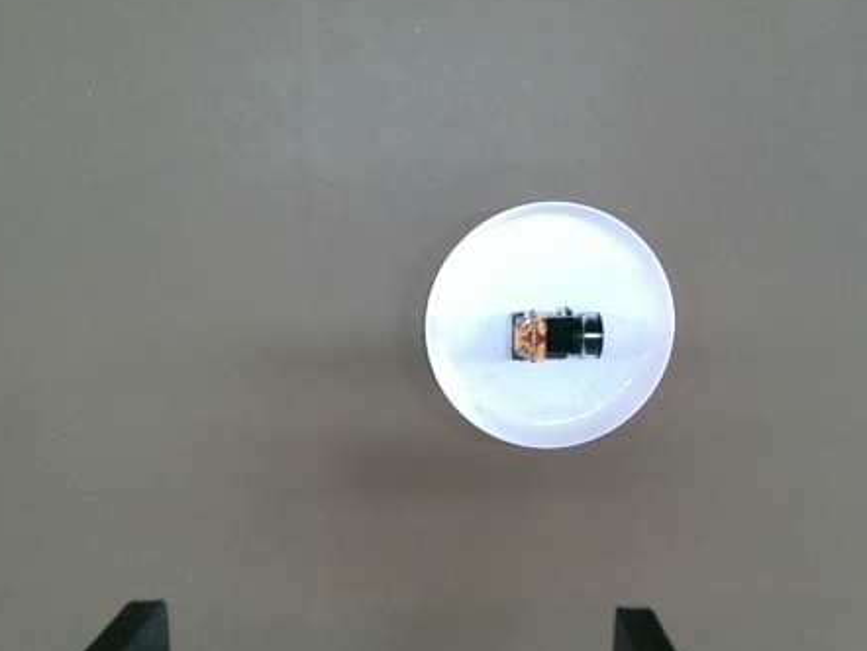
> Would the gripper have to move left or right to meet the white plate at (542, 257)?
Should be right.
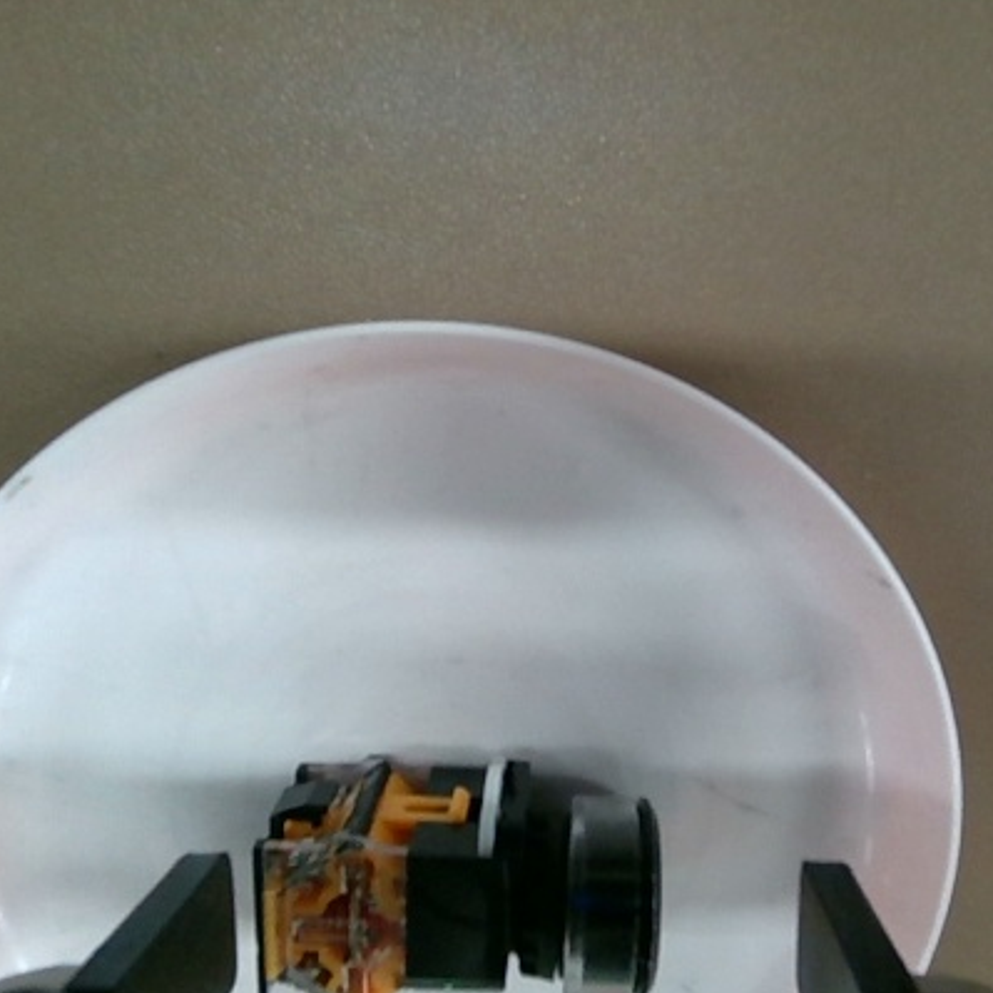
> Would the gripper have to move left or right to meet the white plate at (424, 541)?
Should be left.
